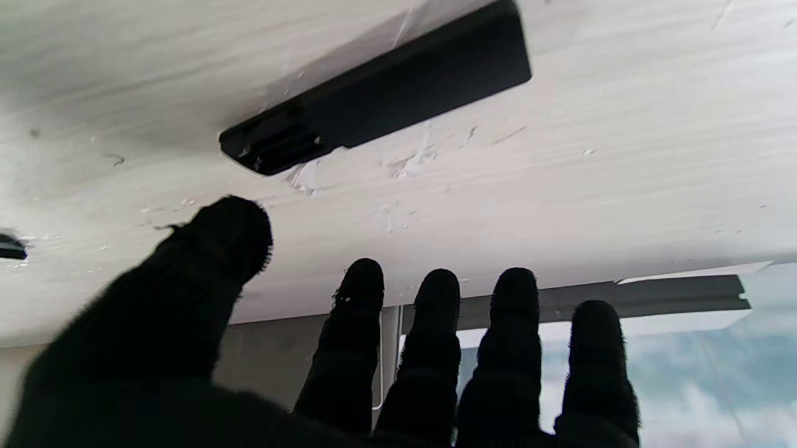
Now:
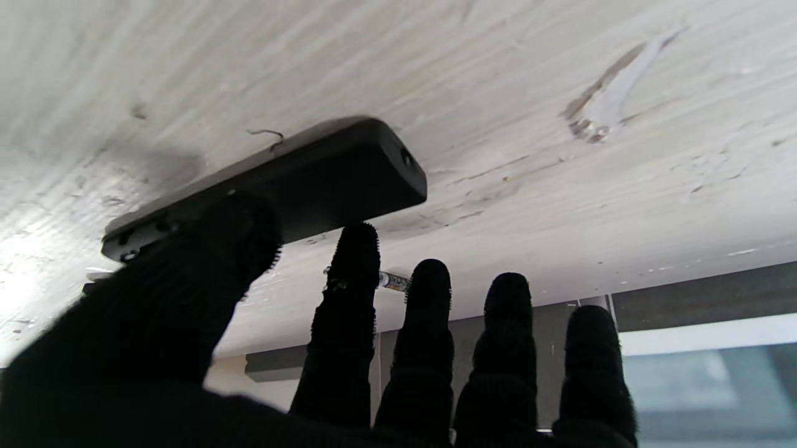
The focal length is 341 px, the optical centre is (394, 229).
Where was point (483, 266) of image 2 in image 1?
[278, 267]
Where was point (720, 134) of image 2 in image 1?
[369, 206]
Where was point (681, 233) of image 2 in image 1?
[401, 262]
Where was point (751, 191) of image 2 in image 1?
[416, 240]
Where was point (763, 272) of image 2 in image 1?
[486, 301]
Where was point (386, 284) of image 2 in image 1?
hidden
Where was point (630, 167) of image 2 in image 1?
[334, 215]
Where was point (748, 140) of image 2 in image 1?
[387, 212]
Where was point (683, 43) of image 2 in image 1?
[317, 166]
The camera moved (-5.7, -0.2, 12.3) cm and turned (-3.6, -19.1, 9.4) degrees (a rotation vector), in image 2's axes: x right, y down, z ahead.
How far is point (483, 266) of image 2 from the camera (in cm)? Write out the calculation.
Same point in image 1: (278, 267)
Lens distortion: small
Corrected for the turn = (278, 267) rotated by (3.6, 19.1, -9.4) degrees = (401, 252)
Parallax in x = 401 - 483 = -82 px
Pixels from centre = 401 - 394 = 7 px
Depth = (focal length × move right - pixels from centre × move ahead) / parallax = (341 × (-5.7) - 7 × 12.3) / (-82) = (-1943.7 - 86.1) / (-82) = -2029.8 / (-82) = 24.8 cm
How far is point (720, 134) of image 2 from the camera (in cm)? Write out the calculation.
Same point in image 1: (369, 206)
Lens distortion: small
Corrected for the turn = (369, 206) rotated by (3.6, 19.1, -9.4) degrees = (479, 178)
Parallax in x = 479 - 720 = -241 px
Pixels from centre = 479 - 394 = 85 px
Depth = (focal length × move right - pixels from centre × move ahead) / parallax = (341 × (-5.7) - 85 × 12.3) / (-241) = (-1943.7 - 1045.5) / (-241) = -2989.2 / (-241) = 12.4 cm
